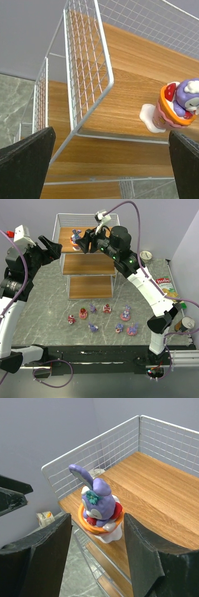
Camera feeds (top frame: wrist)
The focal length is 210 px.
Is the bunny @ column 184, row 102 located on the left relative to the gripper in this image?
no
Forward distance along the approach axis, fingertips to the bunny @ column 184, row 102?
2.1 in
